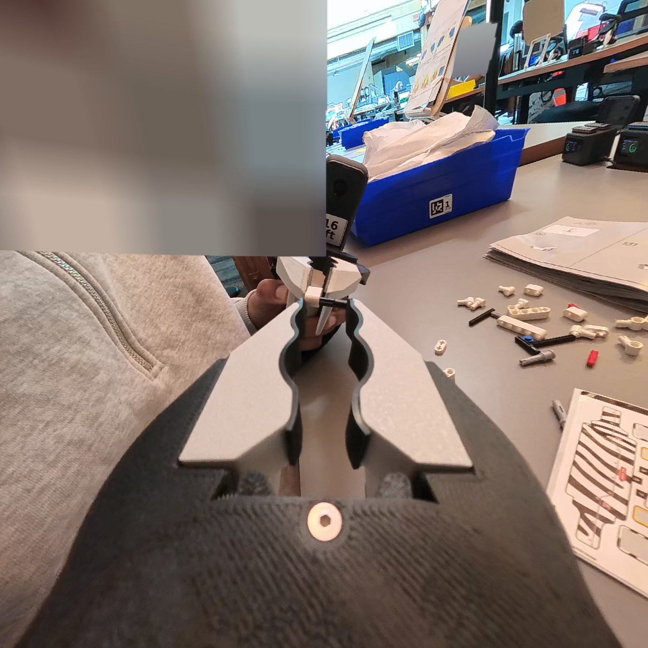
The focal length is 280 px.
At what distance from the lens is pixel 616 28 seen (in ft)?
5.631

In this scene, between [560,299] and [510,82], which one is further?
[510,82]

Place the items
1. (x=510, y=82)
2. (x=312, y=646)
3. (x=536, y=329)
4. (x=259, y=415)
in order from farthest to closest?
(x=510, y=82)
(x=536, y=329)
(x=259, y=415)
(x=312, y=646)

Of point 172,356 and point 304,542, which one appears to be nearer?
point 304,542

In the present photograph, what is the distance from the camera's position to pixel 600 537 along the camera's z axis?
0.440 feet

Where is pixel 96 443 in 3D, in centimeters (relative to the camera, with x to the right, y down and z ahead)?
(-12.0, 6.3, 14.7)

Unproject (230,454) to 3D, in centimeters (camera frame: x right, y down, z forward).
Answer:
(-2.2, 3.0, 6.5)

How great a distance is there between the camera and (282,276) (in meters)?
0.193

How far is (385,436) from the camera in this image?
0.068 meters

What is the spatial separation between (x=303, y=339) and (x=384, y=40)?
21.867 ft

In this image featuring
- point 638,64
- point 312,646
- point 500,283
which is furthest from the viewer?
point 638,64

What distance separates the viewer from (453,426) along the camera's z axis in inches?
2.79

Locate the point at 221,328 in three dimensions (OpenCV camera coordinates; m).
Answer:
(-0.093, 0.004, 0.257)

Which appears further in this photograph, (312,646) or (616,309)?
(616,309)

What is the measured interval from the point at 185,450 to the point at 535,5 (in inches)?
120.64

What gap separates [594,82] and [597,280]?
2367 millimetres

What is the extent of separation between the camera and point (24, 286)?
14.8 cm

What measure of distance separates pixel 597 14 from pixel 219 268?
634.4 centimetres

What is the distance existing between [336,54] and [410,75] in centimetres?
130.7

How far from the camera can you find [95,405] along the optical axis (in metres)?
0.154

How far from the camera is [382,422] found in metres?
0.072

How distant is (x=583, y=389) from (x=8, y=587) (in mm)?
323

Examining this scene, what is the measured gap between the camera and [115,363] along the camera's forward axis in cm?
17.6
